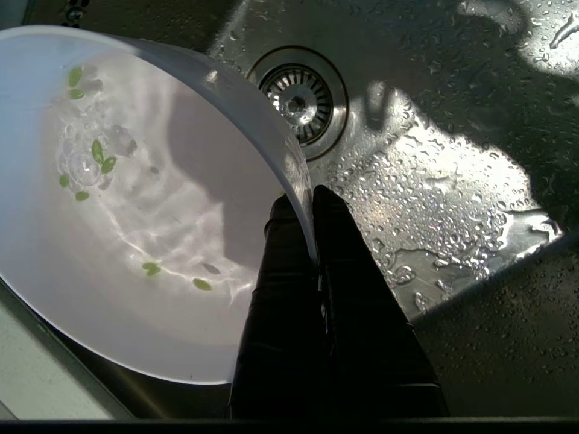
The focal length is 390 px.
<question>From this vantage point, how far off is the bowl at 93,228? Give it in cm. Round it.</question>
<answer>Its depth is about 17 cm.</answer>
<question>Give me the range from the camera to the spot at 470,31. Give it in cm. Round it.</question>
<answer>Around 32 cm.</answer>
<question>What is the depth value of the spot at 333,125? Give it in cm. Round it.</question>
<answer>Roughly 39 cm from the viewpoint.</answer>
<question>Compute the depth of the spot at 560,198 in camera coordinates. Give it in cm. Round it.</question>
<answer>Roughly 34 cm from the viewpoint.</answer>
